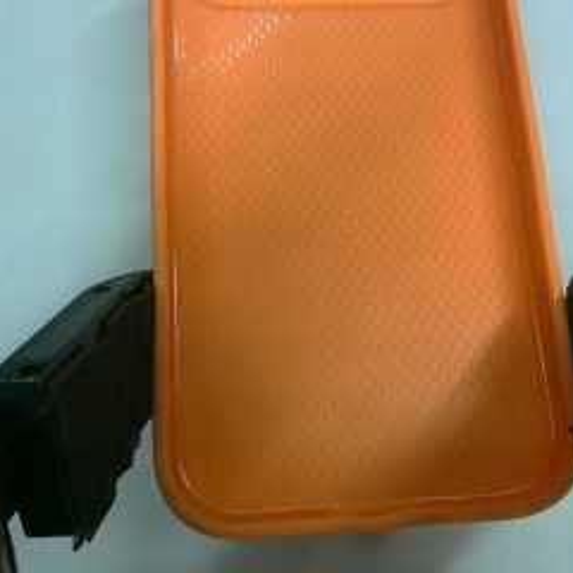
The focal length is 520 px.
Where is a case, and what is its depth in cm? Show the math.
Location: (359, 261)
Opposite edges: (156, 270), (557, 265)
Span in the image = √((557 − 156)² + (270 − 265)²) = 401 px
Physical span ≈ 7.0 cm
Distance = focal length × physical span / span in the image = 520 × 7.0 / 401 = 9.1 cm
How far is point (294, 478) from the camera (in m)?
0.09
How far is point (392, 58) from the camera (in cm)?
10.2
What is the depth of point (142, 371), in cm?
8.3
